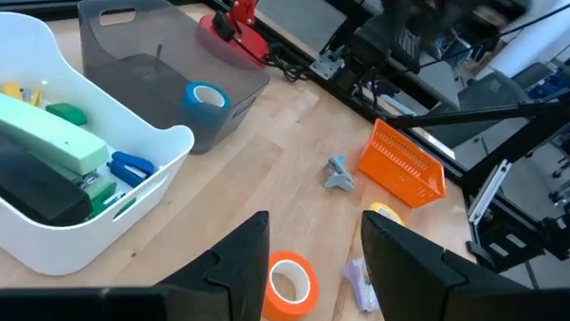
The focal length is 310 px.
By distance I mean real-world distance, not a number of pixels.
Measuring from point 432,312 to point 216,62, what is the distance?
0.42 meters

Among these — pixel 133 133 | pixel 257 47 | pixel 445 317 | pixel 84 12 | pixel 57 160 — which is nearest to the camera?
pixel 445 317

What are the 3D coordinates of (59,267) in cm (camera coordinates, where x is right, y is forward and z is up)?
(-15.4, 20.6, -7.3)

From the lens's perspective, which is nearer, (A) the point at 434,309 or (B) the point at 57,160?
(A) the point at 434,309

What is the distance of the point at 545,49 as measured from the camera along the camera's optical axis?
391.7cm

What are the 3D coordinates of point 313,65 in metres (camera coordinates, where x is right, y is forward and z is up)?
(0.063, 0.687, 0.211)

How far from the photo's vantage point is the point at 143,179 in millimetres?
288

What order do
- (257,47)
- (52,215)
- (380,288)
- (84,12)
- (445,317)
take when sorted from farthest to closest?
(257,47)
(84,12)
(52,215)
(380,288)
(445,317)

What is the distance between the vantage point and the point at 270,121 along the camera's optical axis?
0.49m

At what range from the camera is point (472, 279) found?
0.196 ft

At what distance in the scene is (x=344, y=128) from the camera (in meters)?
0.60

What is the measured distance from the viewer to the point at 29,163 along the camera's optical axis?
204 mm

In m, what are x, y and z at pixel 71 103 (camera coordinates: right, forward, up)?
(-0.210, 0.301, 0.055)

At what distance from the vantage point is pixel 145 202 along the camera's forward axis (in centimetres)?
25.2

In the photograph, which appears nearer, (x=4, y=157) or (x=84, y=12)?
(x=4, y=157)

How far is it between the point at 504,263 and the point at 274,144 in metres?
0.66

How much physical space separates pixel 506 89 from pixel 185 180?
4.572 feet

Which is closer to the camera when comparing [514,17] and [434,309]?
[434,309]

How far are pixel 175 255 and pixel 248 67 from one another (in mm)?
261

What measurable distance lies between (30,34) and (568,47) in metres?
5.31

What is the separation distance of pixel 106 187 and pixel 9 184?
7.6 centimetres

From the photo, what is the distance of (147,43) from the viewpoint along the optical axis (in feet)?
1.43

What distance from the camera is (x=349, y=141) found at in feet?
1.88
